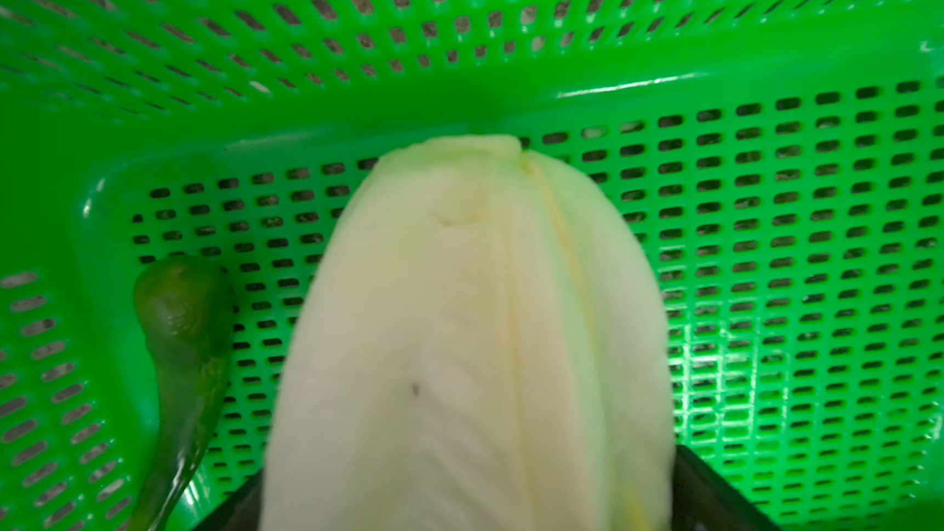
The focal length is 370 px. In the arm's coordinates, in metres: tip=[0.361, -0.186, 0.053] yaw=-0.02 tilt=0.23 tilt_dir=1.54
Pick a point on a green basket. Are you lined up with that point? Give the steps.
Green basket: pixel (774, 79)
Where the gripper would land: (477, 374)
Offset right in the picture ≈ 0.089 m
Offset up in the picture ≈ 0.093 m
Picture right, in the arm's axes = (cos(yaw), sin(yaw)) = (cos(-0.02), sin(-0.02)) = (1.000, -0.020)
Picture up, in the arm's axes = (-sin(yaw), cos(yaw)) = (0.020, 1.000)
Move = offset right * picture right + offset up * picture up = 0.089 * (1.000, -0.020) + 0.093 * (0.020, 1.000) = (0.091, 0.091) m
Target = tip + move = (0.361, -0.186) + (0.091, 0.091) = (0.452, -0.095) m
Length of the move = sqrt(0.091^2 + 0.091^2) = 0.129 m
Lined up (within 0.02 m)? 0.129 >= 0.02, so no
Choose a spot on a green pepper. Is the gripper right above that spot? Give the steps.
Green pepper: pixel (183, 291)
Where the gripper would land: (477, 374)
Offset right in the picture ≈ -0.086 m
Offset up in the picture ≈ 0.037 m
Picture right, in the arm's axes = (cos(yaw), sin(yaw)) = (cos(-0.02), sin(-0.02)) = (1.000, -0.020)
Picture up, in the arm's axes = (-sin(yaw), cos(yaw)) = (0.020, 1.000)
Move = offset right * picture right + offset up * picture up = -0.086 * (1.000, -0.020) + 0.037 * (0.020, 1.000) = (-0.085, 0.039) m
Target = tip + move = (0.361, -0.186) + (-0.085, 0.039) = (0.276, -0.147) m
Length of the move = sqrt((-0.085)^2 + 0.039^2) = 0.094 m
Lined up (within 0.02 m)? 0.094 >= 0.02, so no
